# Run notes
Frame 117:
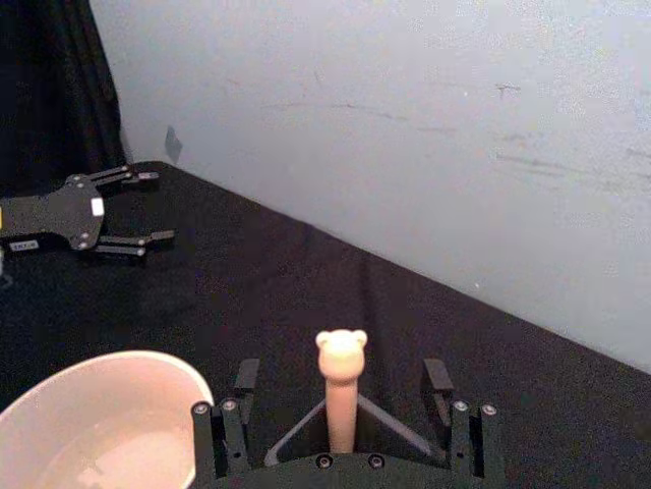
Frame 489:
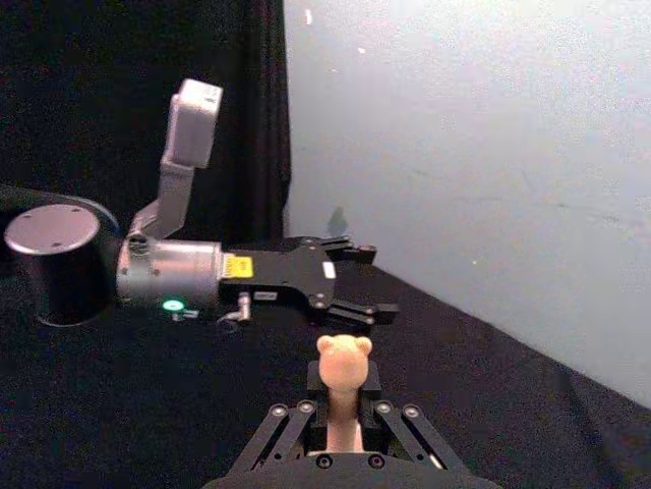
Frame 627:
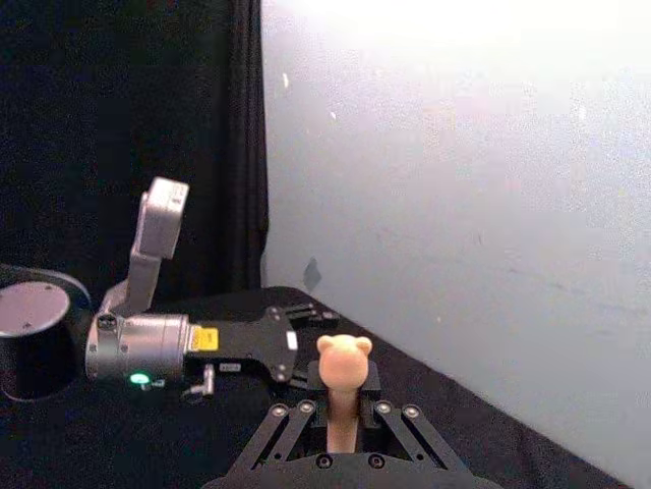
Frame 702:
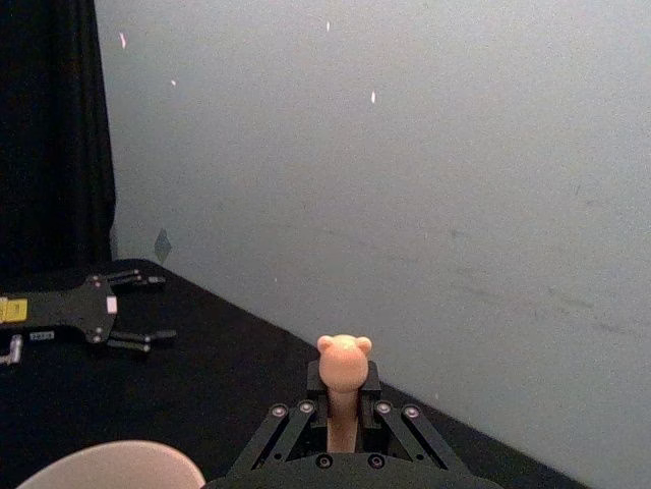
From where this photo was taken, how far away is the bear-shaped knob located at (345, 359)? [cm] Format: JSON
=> {"estimate_cm": 13.8}
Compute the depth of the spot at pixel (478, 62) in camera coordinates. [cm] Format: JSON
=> {"estimate_cm": 40.8}
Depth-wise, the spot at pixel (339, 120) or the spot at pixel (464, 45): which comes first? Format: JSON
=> {"estimate": "spot at pixel (464, 45)"}
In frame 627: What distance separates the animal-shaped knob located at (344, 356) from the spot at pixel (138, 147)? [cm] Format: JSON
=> {"estimate_cm": 90.1}
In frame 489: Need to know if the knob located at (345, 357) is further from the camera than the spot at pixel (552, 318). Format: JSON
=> {"estimate": false}
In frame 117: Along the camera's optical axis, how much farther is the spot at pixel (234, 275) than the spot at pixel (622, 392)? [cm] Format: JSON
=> {"estimate_cm": 15.3}
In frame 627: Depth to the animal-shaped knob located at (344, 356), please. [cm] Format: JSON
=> {"estimate_cm": 13.7}
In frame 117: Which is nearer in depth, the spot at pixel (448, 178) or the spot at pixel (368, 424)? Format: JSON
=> {"estimate": "spot at pixel (368, 424)"}
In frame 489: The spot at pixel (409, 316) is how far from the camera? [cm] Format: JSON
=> {"estimate_cm": 56.7}
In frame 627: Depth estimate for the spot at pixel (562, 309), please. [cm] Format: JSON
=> {"estimate_cm": 44.2}
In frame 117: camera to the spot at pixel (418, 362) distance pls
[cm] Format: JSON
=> {"estimate_cm": 36.8}
